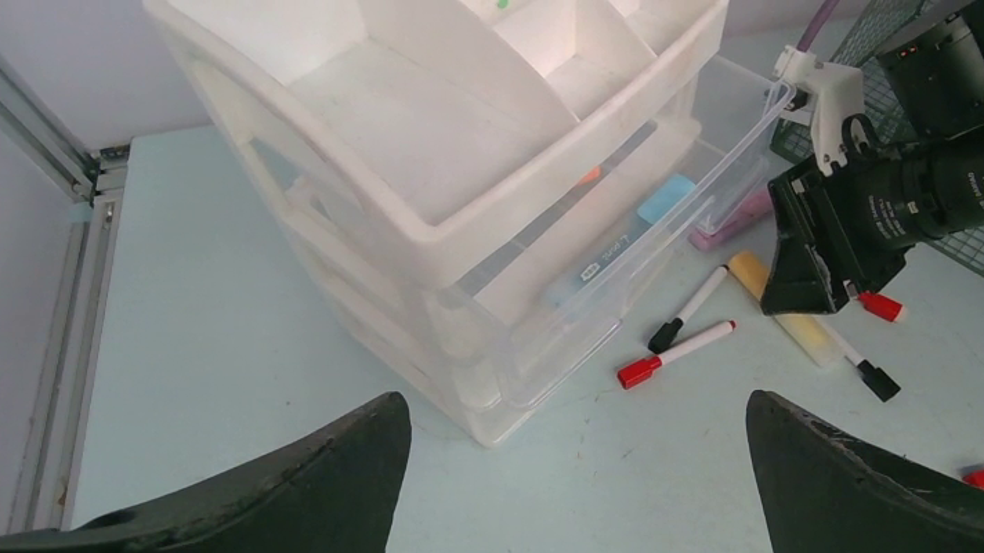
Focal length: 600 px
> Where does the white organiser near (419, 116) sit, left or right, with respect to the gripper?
left
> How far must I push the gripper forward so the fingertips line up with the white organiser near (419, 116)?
about 19.4 centimetres
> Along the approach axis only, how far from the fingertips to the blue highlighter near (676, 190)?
about 20.1 centimetres
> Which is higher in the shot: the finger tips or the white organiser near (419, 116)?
the white organiser near (419, 116)
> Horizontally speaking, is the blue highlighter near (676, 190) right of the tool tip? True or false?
true
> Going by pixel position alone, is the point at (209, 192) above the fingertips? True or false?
true
